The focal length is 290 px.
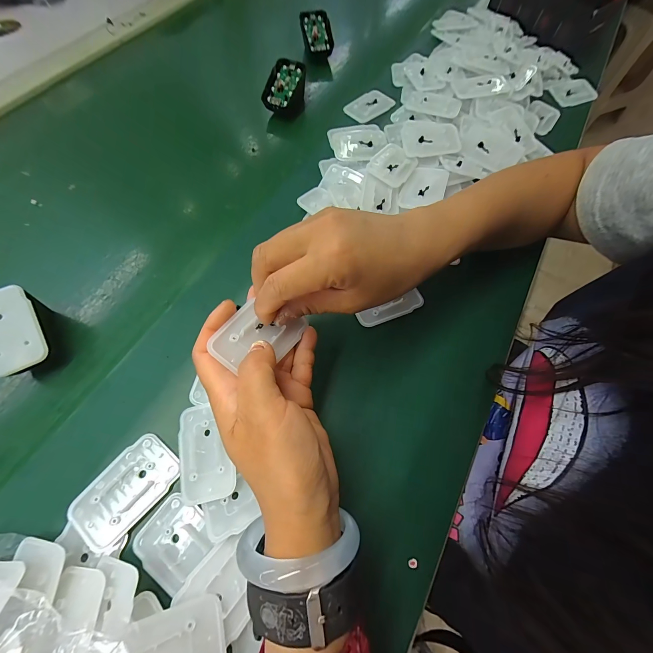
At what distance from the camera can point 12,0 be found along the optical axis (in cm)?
48.4

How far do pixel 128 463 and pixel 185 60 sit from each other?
0.82 metres

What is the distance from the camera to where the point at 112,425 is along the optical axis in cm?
22.6

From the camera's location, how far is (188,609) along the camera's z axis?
0.17 m

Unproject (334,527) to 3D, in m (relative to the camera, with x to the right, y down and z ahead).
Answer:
(0.004, 0.108, 0.155)

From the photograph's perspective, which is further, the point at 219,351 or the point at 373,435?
the point at 373,435

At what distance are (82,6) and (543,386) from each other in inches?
36.40

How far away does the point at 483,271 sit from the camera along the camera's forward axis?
28.9cm

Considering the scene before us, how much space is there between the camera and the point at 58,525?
0.20m

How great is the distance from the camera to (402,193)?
0.31 m

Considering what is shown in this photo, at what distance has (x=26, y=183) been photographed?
0.34 metres

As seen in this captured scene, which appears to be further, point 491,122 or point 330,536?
point 491,122

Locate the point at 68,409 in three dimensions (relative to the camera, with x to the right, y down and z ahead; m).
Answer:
(-0.214, 0.068, 0.238)

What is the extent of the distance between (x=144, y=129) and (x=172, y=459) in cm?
86.4

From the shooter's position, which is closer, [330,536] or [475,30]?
[330,536]

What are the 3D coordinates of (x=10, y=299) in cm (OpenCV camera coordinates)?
(-25.9, -2.2, 23.5)

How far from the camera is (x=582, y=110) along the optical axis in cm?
43.2

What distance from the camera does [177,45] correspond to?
605mm

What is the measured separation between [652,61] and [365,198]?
242.5cm

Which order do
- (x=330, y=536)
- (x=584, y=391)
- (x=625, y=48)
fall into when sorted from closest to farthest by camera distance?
(x=330, y=536)
(x=584, y=391)
(x=625, y=48)

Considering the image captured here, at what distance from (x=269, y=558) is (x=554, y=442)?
0.563 ft

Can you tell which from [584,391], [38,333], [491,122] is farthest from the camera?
[491,122]

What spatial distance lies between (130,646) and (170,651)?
0.85 inches
